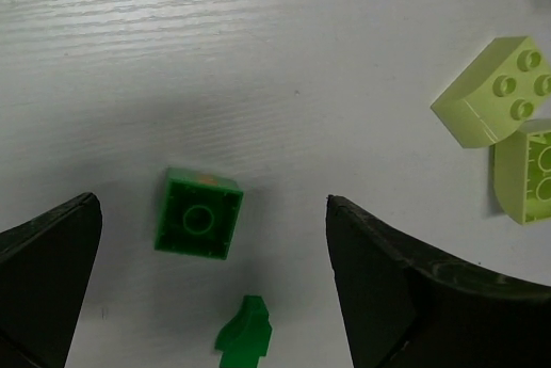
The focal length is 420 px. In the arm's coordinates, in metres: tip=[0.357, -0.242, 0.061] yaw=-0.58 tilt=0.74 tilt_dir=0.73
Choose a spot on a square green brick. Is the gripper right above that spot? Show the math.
Square green brick: pixel (203, 202)
Where the gripper would land: (200, 188)
Gap right in the image ≈ 0.001 m
Gap up in the image ≈ -0.007 m
Image right, in the arm's axes = (cos(yaw), sin(yaw)) = (cos(-0.58), sin(-0.58)) = (0.836, -0.548)
Image up, in the arm's axes = (-sin(yaw), cos(yaw)) = (0.548, 0.836)
Move = gap right × image right + gap up × image up = 0.001 × (0.836, -0.548) + (-0.007) × (0.548, 0.836) = (-0.003, -0.006) m
Goal = tip + move = (0.357, -0.242) + (-0.003, -0.006) = (0.354, -0.248) m
Length of the move = √((-0.003)² + (-0.006)²) = 0.007 m
Lined up (within 0.02 m)? 0.007 < 0.02, so yes
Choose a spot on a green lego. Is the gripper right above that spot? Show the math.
Green lego: pixel (509, 79)
Where the gripper would land: (200, 188)
Gap right in the image ≈ 0.143 m
Gap up in the image ≈ 0.045 m
Image right, in the arm's axes = (cos(yaw), sin(yaw)) = (cos(-0.58), sin(-0.58)) = (0.836, -0.548)
Image up, in the arm's axes = (-sin(yaw), cos(yaw)) = (0.548, 0.836)
Move = gap right × image right + gap up × image up = 0.143 × (0.836, -0.548) + 0.045 × (0.548, 0.836) = (0.144, -0.041) m
Goal = tip + move = (0.357, -0.242) + (0.144, -0.041) = (0.501, -0.283) m
Length of the move = √(0.144² + (-0.041)²) = 0.150 m
Lined up (within 0.02 m)? 0.150 ≥ 0.02, so no
